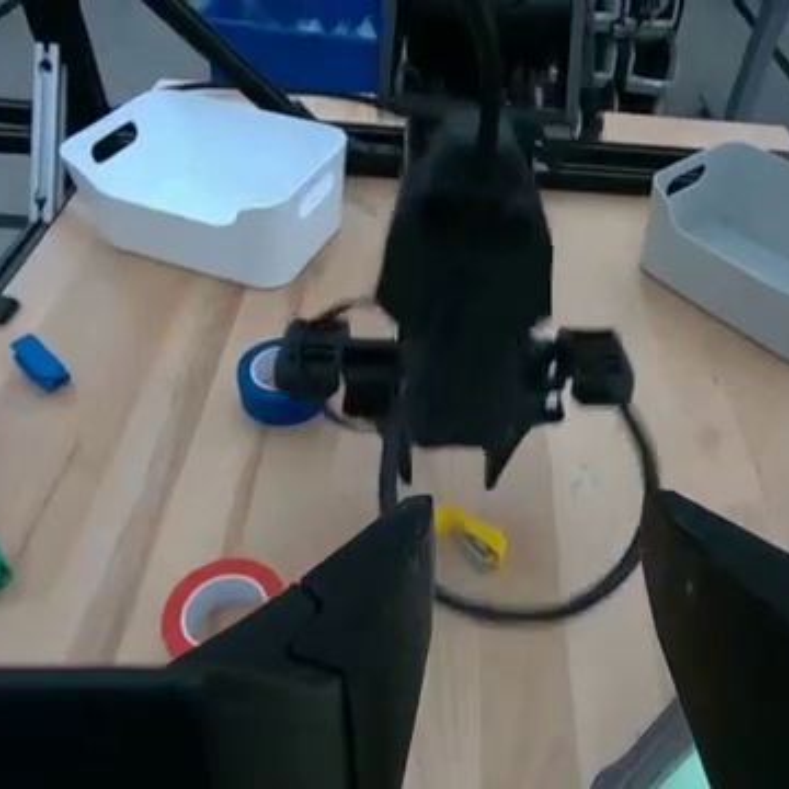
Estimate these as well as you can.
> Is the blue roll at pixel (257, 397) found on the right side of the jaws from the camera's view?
no
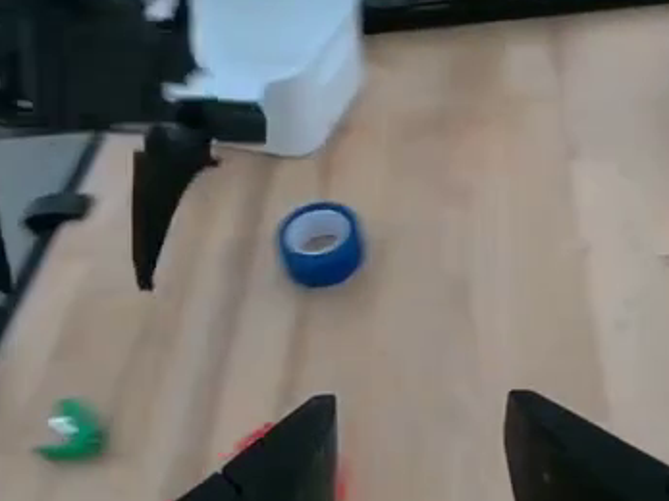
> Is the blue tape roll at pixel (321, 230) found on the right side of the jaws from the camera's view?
no
